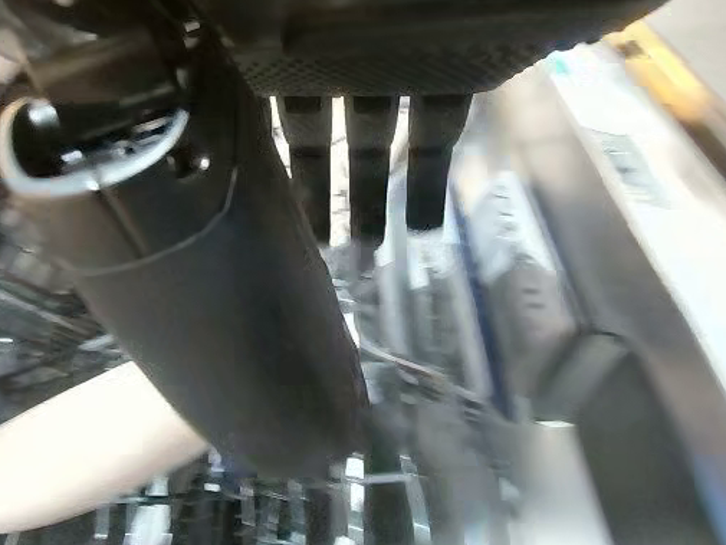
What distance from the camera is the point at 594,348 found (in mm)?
197

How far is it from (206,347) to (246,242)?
0.021m

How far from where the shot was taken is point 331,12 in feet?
0.163

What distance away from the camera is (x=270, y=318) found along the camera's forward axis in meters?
0.073

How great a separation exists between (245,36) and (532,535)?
222 mm

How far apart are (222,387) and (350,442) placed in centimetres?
4.8

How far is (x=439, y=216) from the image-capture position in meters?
0.135

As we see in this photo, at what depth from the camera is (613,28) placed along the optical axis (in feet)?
0.183

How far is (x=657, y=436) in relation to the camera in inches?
6.63

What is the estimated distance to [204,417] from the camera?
0.274ft

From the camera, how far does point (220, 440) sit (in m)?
0.092

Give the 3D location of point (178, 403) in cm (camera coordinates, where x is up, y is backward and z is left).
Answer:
(-2.5, -8.0, 3.5)

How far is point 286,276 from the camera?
7.3 centimetres

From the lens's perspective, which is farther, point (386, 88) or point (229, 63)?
point (386, 88)

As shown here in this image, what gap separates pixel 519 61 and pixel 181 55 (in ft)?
0.150

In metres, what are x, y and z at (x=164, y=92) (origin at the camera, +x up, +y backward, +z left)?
(0.021, -0.048, 0.023)

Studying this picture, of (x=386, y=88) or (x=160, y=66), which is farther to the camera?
(x=386, y=88)

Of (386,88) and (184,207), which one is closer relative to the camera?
(184,207)

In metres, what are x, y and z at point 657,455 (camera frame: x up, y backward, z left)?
(-0.065, -0.167, -0.105)

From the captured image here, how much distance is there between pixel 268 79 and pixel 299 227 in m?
0.025
